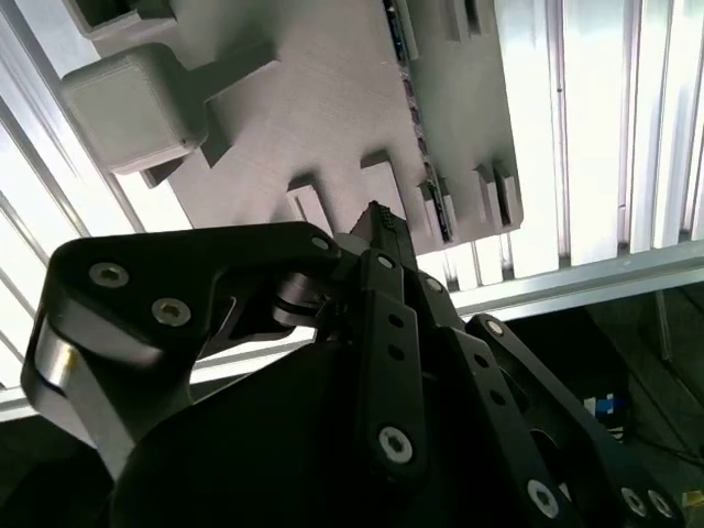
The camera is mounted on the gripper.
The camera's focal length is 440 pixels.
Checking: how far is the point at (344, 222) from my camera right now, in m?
That's 0.283 m.

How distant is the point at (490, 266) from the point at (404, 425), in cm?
Just about 25.6 cm.

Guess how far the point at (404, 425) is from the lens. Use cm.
Depth: 6.9 cm.

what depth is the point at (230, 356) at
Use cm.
Somewhere near 35.9 cm.

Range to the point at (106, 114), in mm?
About 115 mm.

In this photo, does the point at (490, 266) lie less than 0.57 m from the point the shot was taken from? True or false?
True.

